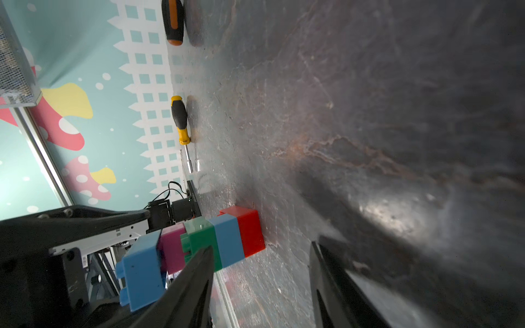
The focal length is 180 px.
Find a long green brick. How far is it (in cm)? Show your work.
Position in the image: (199, 237)
Endpoints: (182, 249), (216, 242)
Apparent size = sqrt((216 - 182)^2 + (249 - 242)^2) = 35 px
Physical size ≈ 2.6 cm
Distance from the camera = focal length * physical size / apparent size = 180 * 2.6 / 35 = 13.4 cm
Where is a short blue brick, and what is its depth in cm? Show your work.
Position in the image: (225, 223)
Endpoints: (217, 242), (240, 235)
Apparent size = sqrt((240 - 217)^2 + (242 - 235)^2) = 24 px
Physical size ≈ 1.9 cm
Distance from the camera = focal length * physical size / apparent size = 180 * 1.9 / 24 = 14.2 cm
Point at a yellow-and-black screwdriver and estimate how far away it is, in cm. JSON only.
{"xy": [179, 114], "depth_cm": 42.3}
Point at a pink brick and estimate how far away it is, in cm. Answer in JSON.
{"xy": [170, 245], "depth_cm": 14.6}
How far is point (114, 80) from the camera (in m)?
0.614
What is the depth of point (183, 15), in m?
0.288
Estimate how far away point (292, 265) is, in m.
0.123
